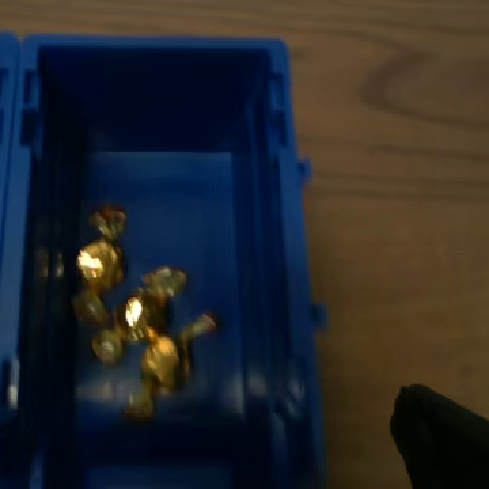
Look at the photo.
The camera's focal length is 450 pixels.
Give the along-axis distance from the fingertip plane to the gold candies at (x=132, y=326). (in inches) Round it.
4 in
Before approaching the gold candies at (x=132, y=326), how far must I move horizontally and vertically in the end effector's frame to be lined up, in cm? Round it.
Left by 3 cm / down by 6 cm
